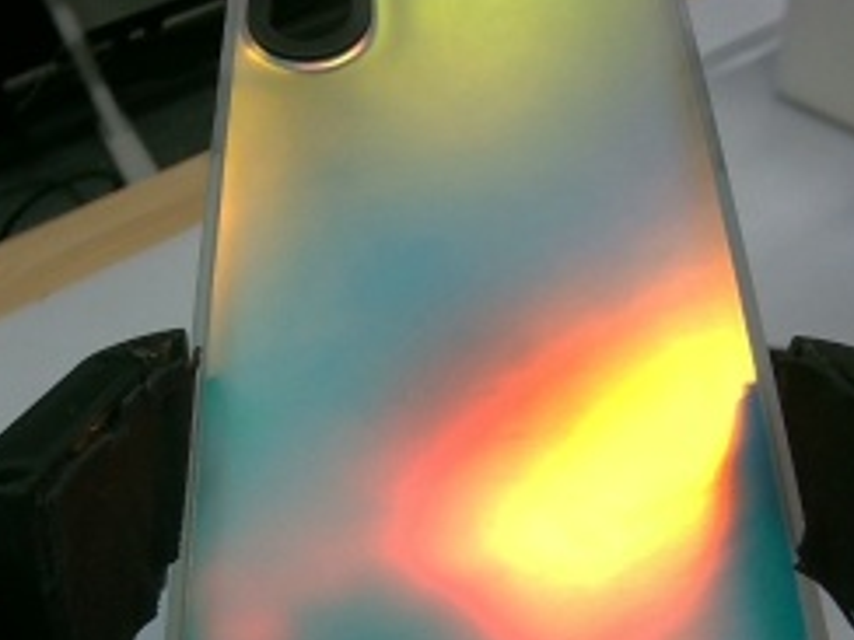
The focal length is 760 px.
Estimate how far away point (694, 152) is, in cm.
9.3
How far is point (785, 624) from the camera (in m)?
0.077
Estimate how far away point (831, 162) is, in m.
0.368
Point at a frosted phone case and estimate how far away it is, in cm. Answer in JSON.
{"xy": [491, 589], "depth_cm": 7.9}
